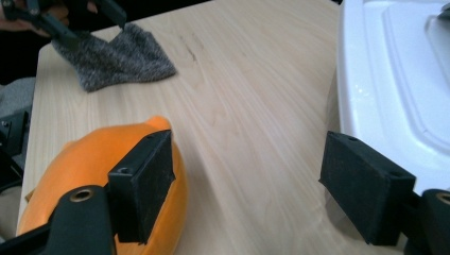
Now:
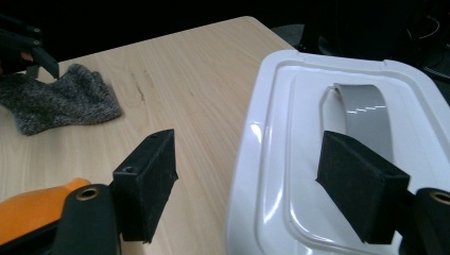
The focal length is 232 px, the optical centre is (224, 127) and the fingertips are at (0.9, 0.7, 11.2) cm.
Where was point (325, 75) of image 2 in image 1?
[421, 7]
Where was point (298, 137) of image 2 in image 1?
[410, 63]
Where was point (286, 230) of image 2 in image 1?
[419, 141]
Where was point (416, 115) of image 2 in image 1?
out of view
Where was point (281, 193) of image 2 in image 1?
[403, 109]
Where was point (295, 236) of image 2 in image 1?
[433, 145]
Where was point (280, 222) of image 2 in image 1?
[410, 136]
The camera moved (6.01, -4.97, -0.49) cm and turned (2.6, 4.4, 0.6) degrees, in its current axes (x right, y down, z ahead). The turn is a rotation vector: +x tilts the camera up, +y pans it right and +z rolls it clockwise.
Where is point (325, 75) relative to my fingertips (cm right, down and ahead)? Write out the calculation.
Match in image 1: (421, 7)
Lens distortion: small
Corrected for the turn = (421, 7) rotated by (-2.6, -4.4, -0.6) degrees = (387, 25)
Disparity in x = 387 - 325 = 62 px
Pixels from centre = 387 - 224 = 163 px
Depth = (focal length * move right - pixels from centre * move ahead) / disparity = (232 * 6.01 - 163 * (-0.49)) / 62 = (1394.32 - (-79.87)) / 62 = 1474.19 / 62 = 23.8 cm
Right of the camera = (x - centre x) * depth / focal length = (325 - 224) * 23.8 / 232 = 10.4 cm
Down from the camera = (y - centre y) * depth / focal length = (75 - 127) * 23.8 / 232 = -5.3 cm
Offset = (right, down, depth) - fingertips = (10.4, -5.3, 23.8) - (0.9, 0.7, 11.2) = (9.5, -6.0, 12.6) cm
Between the fingers? no
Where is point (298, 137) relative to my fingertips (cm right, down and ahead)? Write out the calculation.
Match in image 1: (410, 63)
Lens distortion: small
Corrected for the turn = (410, 63) rotated by (-2.6, -4.4, -0.6) degrees = (380, 76)
Disparity in x = 380 - 298 = 82 px
Pixels from centre = 380 - 224 = 156 px
Depth = (focal length * move right - pixels from centre * move ahead) / disparity = (232 * 6.01 - 156 * (-0.49)) / 82 = (1394.32 - (-76.44)) / 82 = 1470.76 / 82 = 17.9 cm
Right of the camera = (x - centre x) * depth / focal length = (298 - 224) * 17.9 / 232 = 5.7 cm
Down from the camera = (y - centre y) * depth / focal length = (137 - 127) * 17.9 / 232 = 0.8 cm
Offset = (right, down, depth) - fingertips = (5.7, 0.8, 17.9) - (0.9, 0.7, 11.2) = (4.8, 0.1, 6.7) cm
Between the fingers? no
